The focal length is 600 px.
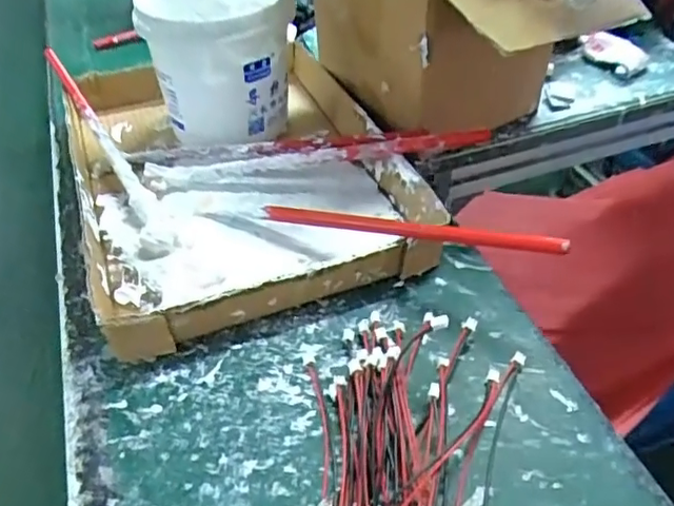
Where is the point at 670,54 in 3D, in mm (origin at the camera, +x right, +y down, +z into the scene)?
(322, -192, 597)

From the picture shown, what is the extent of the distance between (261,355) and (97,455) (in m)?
0.107

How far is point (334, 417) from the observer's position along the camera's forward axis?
339mm

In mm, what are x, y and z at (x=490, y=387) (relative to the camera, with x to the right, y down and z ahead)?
(88, 77, 350)

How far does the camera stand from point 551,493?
309 millimetres

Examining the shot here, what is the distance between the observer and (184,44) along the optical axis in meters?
0.448

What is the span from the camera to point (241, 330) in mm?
382

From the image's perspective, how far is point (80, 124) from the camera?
517mm

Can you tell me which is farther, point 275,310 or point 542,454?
point 275,310

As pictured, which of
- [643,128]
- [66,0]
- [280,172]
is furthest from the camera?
[66,0]

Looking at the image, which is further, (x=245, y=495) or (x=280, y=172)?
(x=280, y=172)

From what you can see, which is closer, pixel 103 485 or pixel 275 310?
pixel 103 485

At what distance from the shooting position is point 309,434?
13.03 inches

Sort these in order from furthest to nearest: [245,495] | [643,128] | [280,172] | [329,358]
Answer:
[643,128] → [280,172] → [329,358] → [245,495]

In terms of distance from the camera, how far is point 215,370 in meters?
0.362

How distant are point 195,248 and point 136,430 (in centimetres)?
13.8

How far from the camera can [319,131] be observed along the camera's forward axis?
54.3cm

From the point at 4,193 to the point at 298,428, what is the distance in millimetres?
359

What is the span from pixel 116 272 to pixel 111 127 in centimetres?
21.1

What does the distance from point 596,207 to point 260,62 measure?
0.817m

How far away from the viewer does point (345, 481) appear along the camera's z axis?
1.013 ft

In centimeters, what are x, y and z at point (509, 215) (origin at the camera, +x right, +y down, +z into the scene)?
(30.1, -6.6, 107.0)

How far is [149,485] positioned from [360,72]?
371 millimetres
